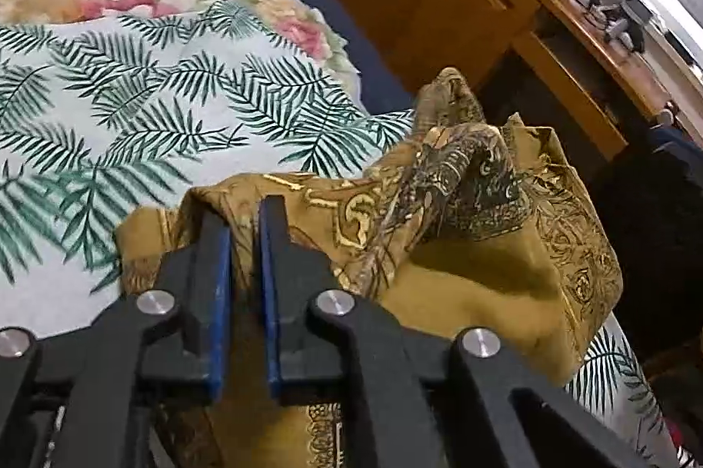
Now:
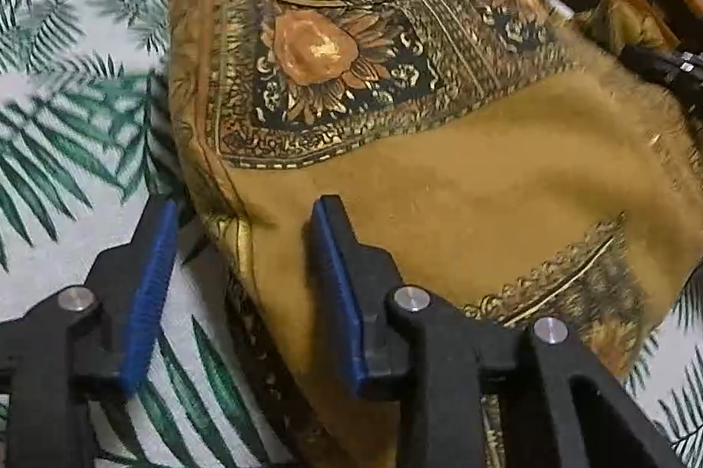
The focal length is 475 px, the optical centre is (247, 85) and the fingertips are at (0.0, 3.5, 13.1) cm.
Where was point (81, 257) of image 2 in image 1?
[31, 300]
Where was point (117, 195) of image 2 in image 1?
[61, 256]
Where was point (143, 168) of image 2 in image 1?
[83, 238]
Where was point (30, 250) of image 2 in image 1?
out of view
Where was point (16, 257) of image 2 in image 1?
out of view
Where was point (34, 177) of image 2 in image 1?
[0, 234]
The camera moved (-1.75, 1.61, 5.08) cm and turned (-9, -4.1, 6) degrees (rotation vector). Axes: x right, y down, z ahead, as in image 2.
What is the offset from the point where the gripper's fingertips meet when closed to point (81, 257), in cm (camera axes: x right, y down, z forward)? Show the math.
In image 1: (31, 300)
Lens distortion: too large to triangulate
Estimated depth ~ 12.9 cm
Right of the camera ~ -5.0 cm
Down from the camera ~ 5.1 cm
From the fingertips = (right, down, depth) - fingertips = (-5.0, 5.1, 12.9) - (0.0, 3.5, 13.1) = (-5.0, 1.6, -0.2) cm
If I closed now, would that point be between the fingertips? maybe
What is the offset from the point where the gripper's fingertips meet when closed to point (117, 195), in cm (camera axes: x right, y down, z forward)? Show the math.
In image 1: (61, 256)
Lens distortion: too large to triangulate
Estimated depth ~ 14.5 cm
Right of the camera ~ -4.2 cm
Down from the camera ~ 3.5 cm
From the fingertips = (right, down, depth) - fingertips = (-4.2, 3.5, 14.5) - (0.0, 3.5, 13.1) = (-4.2, 0.0, 1.4) cm
If I closed now, would that point be between the fingertips? maybe
